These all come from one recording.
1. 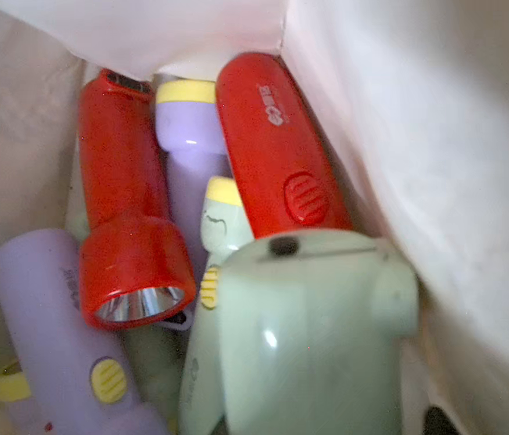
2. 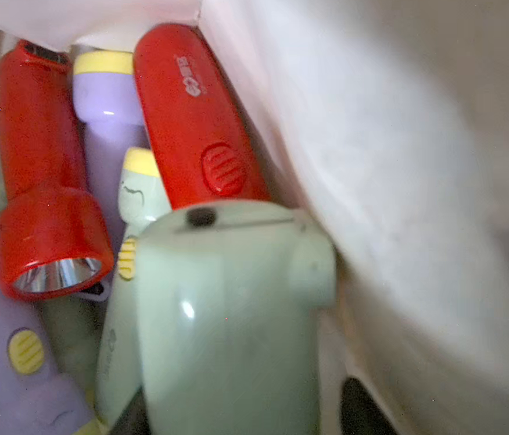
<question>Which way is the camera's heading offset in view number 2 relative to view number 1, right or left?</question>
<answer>right</answer>
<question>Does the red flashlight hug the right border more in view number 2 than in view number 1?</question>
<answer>no</answer>
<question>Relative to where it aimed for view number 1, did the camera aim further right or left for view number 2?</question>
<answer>right</answer>
